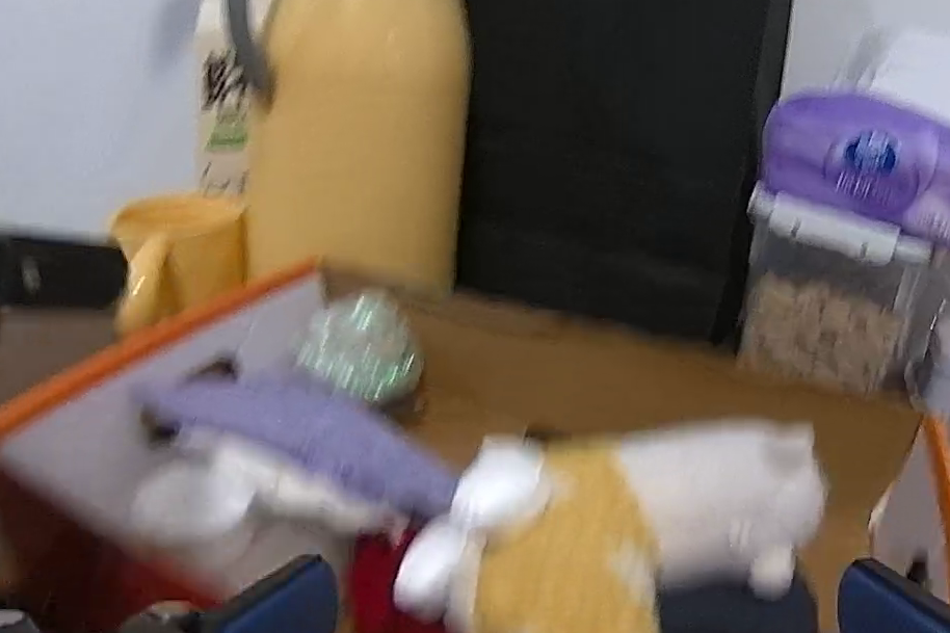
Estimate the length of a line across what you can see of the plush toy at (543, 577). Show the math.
Actual size: about 12.9 cm
Edges: (394, 589), (794, 559)
Size in the image = sqrt((794 - 394)^2 + (589 - 559)^2) = 401 px
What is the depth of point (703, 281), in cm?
49.6
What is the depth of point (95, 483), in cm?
26.1
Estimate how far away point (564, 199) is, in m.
0.52
